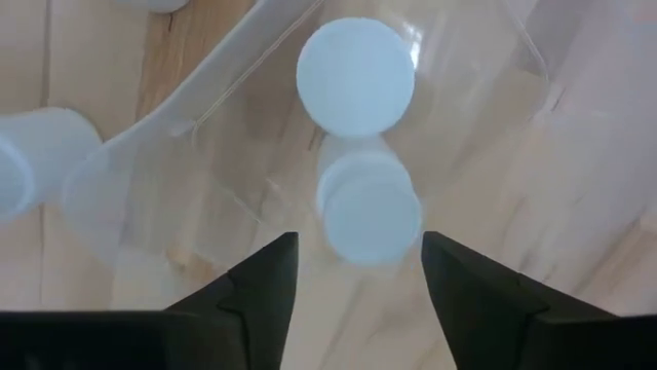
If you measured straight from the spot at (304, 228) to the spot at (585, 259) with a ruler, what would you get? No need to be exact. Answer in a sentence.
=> As the crow flies, the spot at (304, 228) to the spot at (585, 259) is 0.19 m.
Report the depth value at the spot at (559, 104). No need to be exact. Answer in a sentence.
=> Seen from the camera, the spot at (559, 104) lies at a depth of 0.18 m.
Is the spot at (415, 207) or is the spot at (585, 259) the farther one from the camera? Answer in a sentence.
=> Seen from the camera, of the spot at (415, 207) and the spot at (585, 259) the further one is the spot at (585, 259).
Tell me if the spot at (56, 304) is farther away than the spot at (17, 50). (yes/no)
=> Yes.
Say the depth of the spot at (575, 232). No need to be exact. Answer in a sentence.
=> In camera coordinates, the spot at (575, 232) has a depth of 0.21 m.
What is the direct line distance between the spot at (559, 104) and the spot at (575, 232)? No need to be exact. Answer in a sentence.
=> The distance from the spot at (559, 104) to the spot at (575, 232) is 0.09 m.
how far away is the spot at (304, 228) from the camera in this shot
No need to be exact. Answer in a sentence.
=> The camera sees the spot at (304, 228) at a depth of 0.21 m.
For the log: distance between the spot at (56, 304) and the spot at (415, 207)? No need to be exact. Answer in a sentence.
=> The spot at (56, 304) and the spot at (415, 207) are 0.25 m apart.
